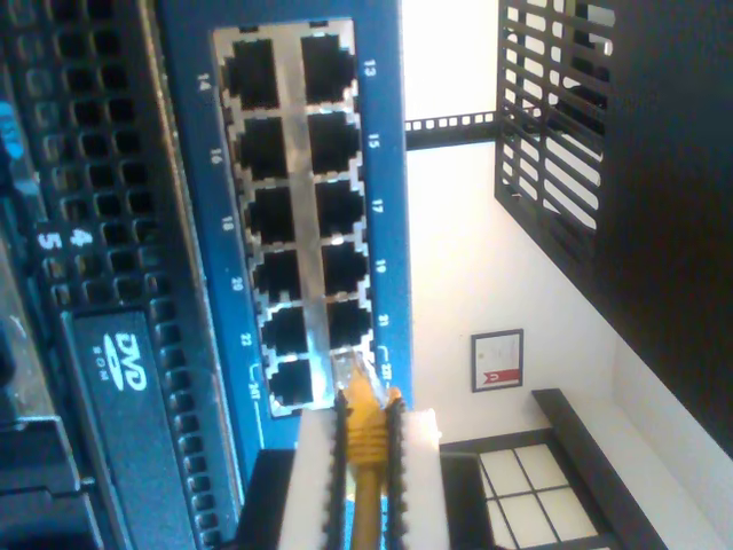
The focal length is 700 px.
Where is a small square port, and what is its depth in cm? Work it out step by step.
Pixel: (335, 138)
Endpoints: (331, 114), (337, 171)
Apparent size = sqrt((337 - 331)**2 + (171 - 114)**2) = 57 px
Real size ~ 1.2 cm
Depth = focal length * real size / apparent size = 700 * 1.2 / 57 = 14.7 cm
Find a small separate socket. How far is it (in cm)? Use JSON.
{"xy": [283, 335], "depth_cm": 15.9}
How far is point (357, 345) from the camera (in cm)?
16.3
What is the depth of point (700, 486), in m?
2.453
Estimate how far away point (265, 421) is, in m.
0.167
